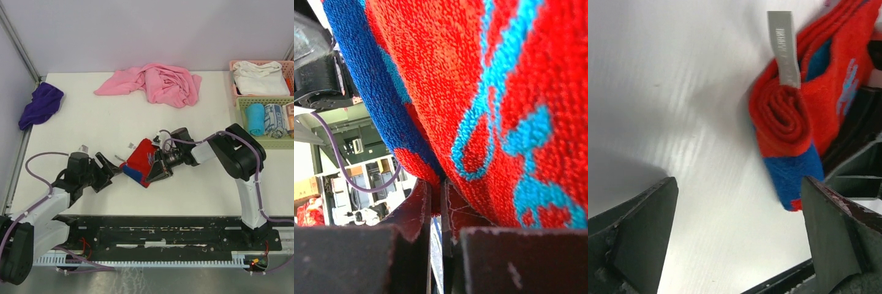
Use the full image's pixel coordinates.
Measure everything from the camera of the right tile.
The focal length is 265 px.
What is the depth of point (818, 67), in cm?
19.3
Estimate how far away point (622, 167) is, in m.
0.125
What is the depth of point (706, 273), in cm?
20.9
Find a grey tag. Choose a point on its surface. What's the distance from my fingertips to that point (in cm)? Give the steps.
Where the fingertips would meet: pixel (737, 180), depth ≈ 14.9 cm
Grey tag: pixel (784, 49), depth ≈ 14.8 cm
Ahead = object depth − fingertip depth = 14.8 − 14.9 = -0.1 cm
Right of the fingertips ≈ 2.6 cm
Down from the fingertips ≈ -7.4 cm
Distance = √(ahead² + right² + down²) = √((-0.1)² + 2.6² + (-7.4)²) = 7.8 cm
